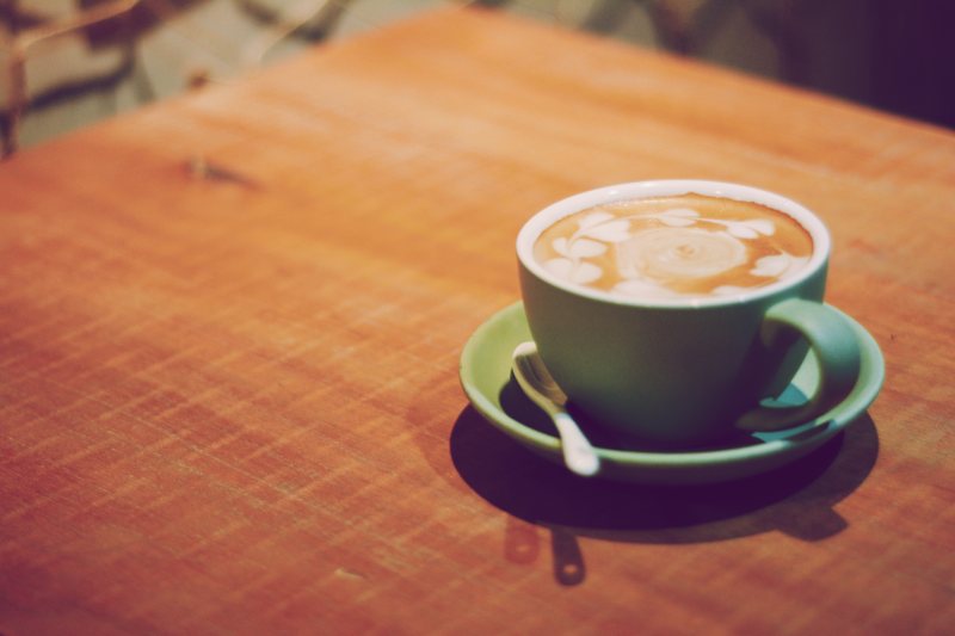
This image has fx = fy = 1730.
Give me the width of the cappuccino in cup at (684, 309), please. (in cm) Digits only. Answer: 11.5
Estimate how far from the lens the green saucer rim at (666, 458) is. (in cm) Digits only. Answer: 55.0
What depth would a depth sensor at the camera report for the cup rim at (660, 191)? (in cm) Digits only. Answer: 64.8
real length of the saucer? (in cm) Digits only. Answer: 13.0
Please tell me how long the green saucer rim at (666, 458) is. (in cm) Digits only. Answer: 13.2
